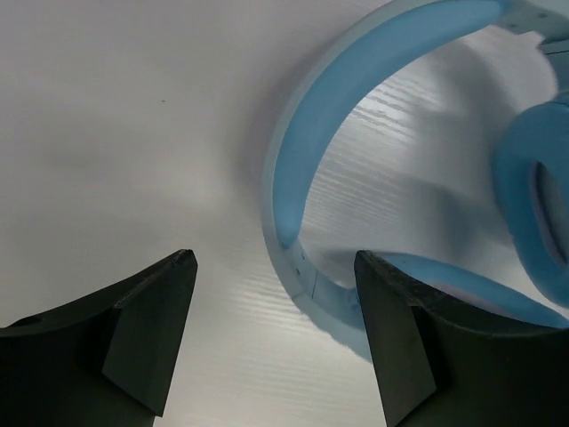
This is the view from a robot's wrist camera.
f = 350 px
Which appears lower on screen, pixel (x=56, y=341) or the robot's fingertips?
pixel (x=56, y=341)
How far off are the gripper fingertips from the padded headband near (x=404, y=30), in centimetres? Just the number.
11.2
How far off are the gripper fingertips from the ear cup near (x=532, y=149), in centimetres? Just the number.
14.3
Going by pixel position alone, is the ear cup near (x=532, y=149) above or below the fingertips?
above
